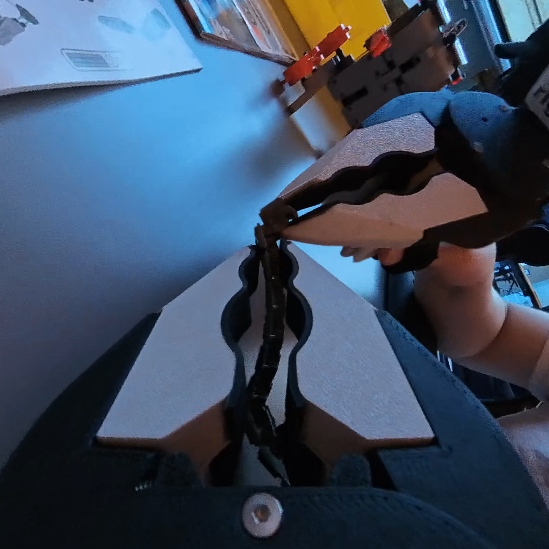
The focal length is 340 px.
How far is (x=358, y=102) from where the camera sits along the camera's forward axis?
1.204ft

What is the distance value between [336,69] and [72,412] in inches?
16.10

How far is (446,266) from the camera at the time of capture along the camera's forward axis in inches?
10.21

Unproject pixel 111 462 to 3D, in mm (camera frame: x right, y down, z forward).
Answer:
(-29, 34, 60)

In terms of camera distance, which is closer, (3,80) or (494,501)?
(494,501)

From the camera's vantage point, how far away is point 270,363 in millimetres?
138

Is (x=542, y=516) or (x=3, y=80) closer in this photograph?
(x=542, y=516)

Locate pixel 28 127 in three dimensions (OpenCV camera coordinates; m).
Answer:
(-0.089, -0.053, 0.123)

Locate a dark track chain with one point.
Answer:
(273, 333)

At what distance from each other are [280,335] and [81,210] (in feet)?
0.295

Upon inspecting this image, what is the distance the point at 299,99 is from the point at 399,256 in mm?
234

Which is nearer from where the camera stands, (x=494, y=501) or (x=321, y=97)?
(x=494, y=501)

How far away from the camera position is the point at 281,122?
1.037 feet

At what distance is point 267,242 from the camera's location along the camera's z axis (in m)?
0.141

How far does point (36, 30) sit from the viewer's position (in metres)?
0.135

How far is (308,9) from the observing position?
483mm

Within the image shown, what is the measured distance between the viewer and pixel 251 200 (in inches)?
8.94

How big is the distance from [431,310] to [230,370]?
347mm

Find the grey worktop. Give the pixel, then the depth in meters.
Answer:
(42, 223), 0.115 meters
